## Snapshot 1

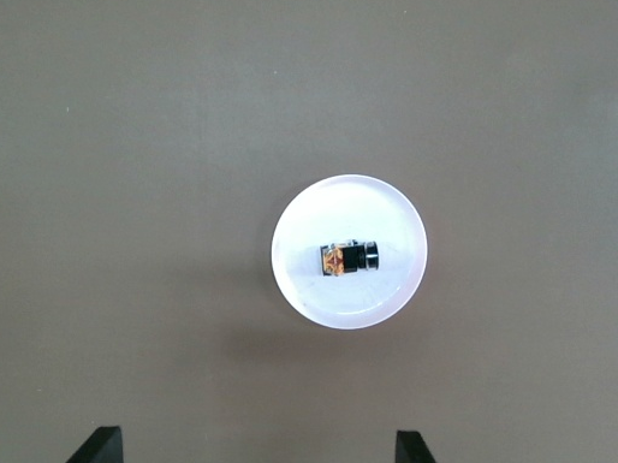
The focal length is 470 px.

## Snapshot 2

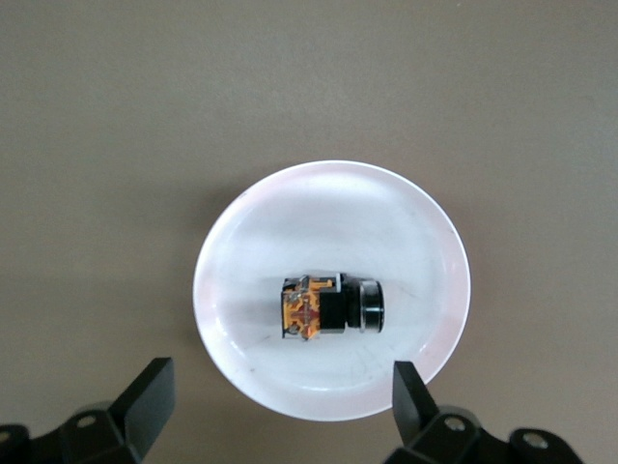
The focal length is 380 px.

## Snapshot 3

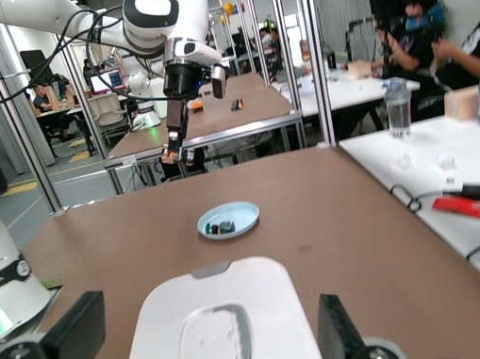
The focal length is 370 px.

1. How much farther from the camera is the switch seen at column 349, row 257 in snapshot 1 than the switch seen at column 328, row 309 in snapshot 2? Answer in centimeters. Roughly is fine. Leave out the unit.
30
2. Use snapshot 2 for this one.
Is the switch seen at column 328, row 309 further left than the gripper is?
Nope
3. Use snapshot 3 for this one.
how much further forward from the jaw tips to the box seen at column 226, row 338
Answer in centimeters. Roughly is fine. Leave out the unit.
28
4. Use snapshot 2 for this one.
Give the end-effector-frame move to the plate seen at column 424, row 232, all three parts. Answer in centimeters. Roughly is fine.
right by 9, up by 5, forward by 10
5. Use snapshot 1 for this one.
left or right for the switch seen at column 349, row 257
right
